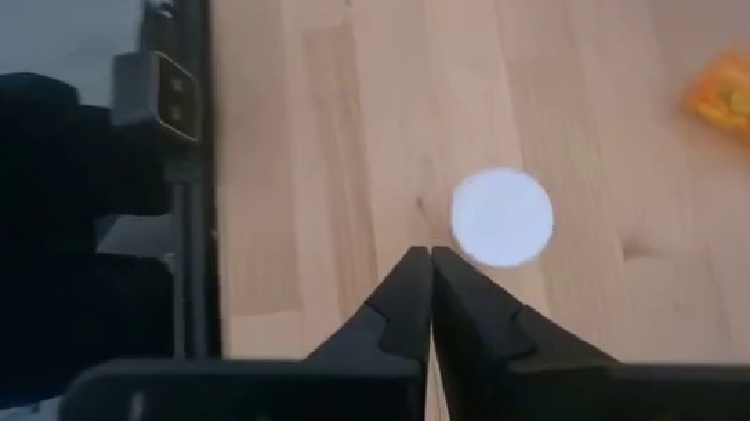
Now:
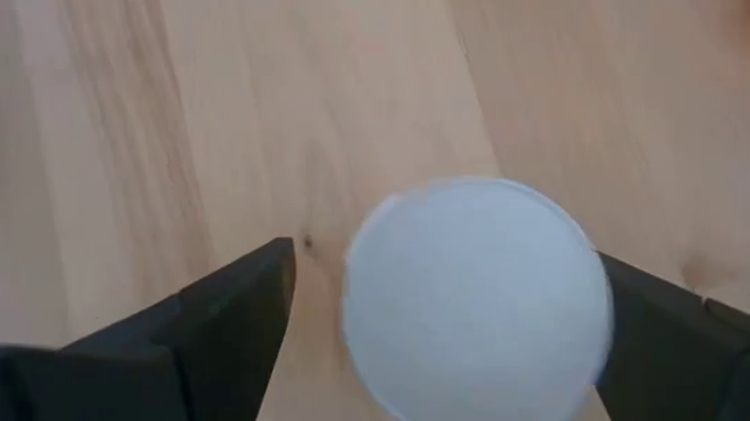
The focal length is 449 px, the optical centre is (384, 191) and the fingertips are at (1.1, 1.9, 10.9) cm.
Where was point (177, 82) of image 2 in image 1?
[361, 112]
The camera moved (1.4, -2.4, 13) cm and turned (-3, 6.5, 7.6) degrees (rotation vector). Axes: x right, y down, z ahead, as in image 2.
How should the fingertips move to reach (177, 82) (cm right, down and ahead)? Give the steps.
In image 1: (361, 112)
Lens distortion: small
Without the rotation = (361, 112) rotated by (3, -6.5, -7.6) degrees = (297, 94)
Disparity in x = 297 - 177 = 120 px
Pixels from centre = 297 - 384 = -87 px
Depth = (focal length · move right - pixels from centre · move ahead) / disparity = (449 · 1.4 - (-87) · 13) / 120 = (628.6 - (-1131)) / 120 = 1759.6 / 120 = 14.7 cm
Right of the camera = (x - centre x) · depth / focal length = (177 - 384) · 14.7 / 449 = -6.8 cm
Down from the camera = (y - centre y) · depth / focal length = (82 - 191) · 14.7 / 449 = -3.6 cm
Offset = (right, down, depth) - fingertips = (-6.8, -3.6, 14.7) - (1.1, 1.9, 10.9) = (-7.9, -5.5, 3.8) cm
Is that point where the fingertips would close? no
